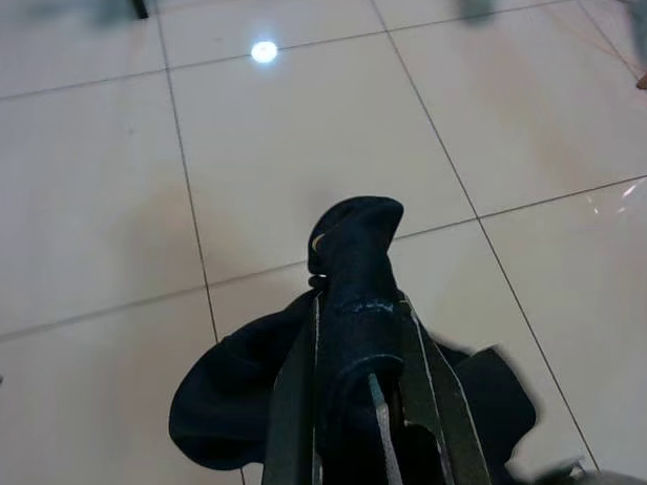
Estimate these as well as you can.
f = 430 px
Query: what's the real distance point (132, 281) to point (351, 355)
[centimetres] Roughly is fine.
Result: 82 centimetres
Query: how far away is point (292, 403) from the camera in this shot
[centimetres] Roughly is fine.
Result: 7 centimetres
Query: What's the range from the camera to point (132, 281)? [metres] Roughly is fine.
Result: 0.80 metres
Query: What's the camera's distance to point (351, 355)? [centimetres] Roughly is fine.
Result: 7 centimetres
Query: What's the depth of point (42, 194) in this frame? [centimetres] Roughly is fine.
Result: 85 centimetres
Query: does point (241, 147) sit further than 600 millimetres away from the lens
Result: yep
